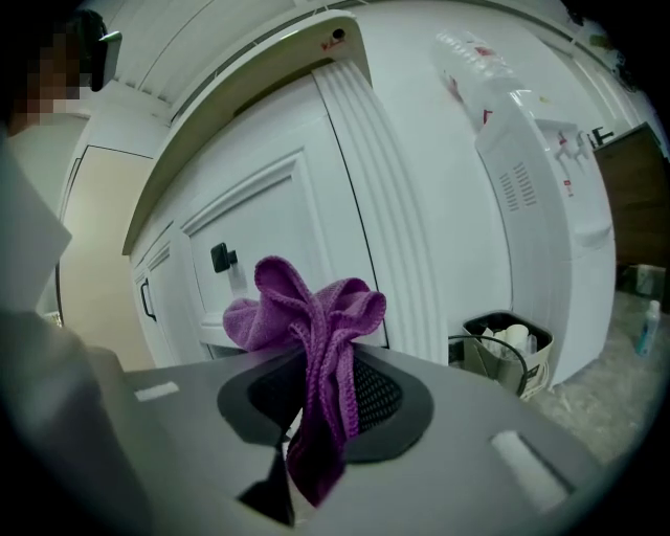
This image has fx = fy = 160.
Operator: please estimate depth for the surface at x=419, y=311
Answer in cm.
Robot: 11.3 centimetres
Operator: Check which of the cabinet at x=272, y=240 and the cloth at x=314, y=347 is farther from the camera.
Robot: the cabinet
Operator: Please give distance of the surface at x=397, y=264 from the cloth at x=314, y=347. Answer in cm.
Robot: 8.3 centimetres
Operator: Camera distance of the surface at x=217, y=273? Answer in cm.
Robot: 18.1 centimetres
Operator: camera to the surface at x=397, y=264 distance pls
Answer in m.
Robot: 0.116 metres
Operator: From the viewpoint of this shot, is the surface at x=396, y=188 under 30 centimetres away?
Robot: yep
